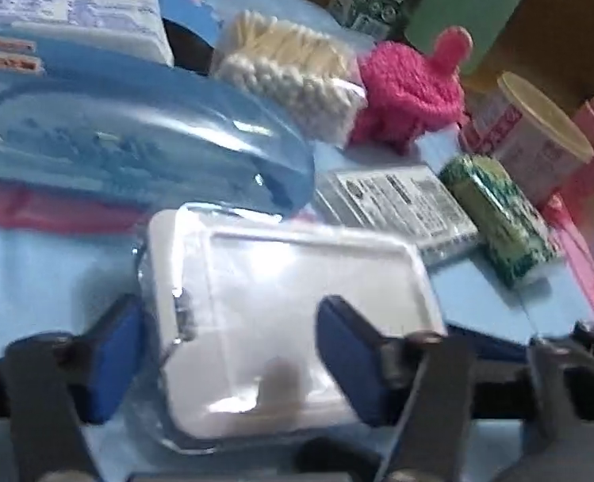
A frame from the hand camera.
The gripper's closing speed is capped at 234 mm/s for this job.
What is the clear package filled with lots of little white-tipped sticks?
It is a pack of cotton swabs.
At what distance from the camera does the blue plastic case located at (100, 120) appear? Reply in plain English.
Roughly 174 millimetres.
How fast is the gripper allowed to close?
At most 234 mm/s
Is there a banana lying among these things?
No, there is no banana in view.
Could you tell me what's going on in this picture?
A gripper with dark blue pads is positioned around a white rectangular item in clear wrapping, with a blue translucent plastic case, cotton swabs, a fuzzy pink object and other small packages on a light blue surface behind it.
